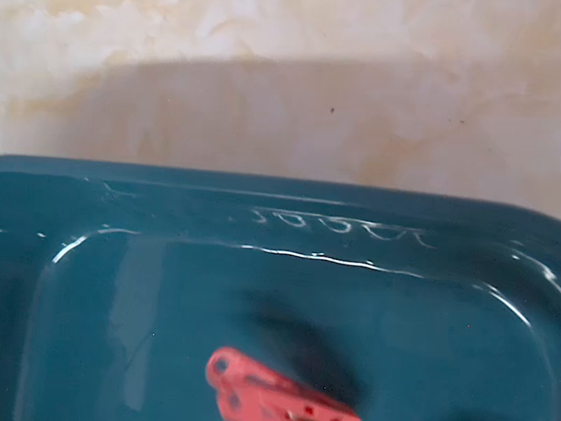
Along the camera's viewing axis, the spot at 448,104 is 185 mm out.
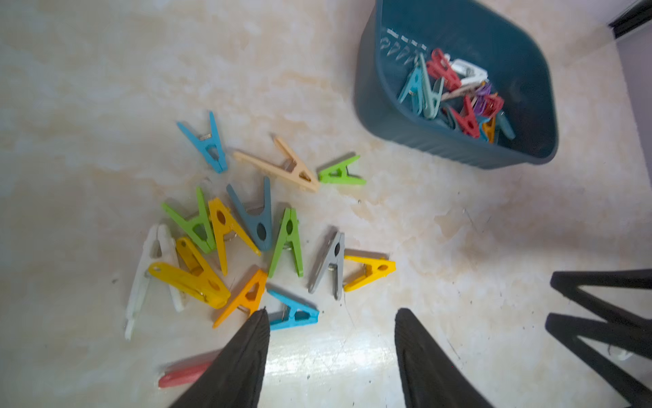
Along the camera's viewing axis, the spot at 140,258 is 168 mm out.
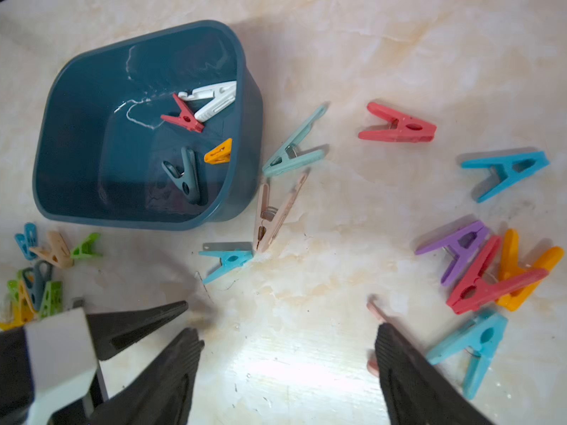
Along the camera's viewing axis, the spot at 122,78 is 271 mm out.
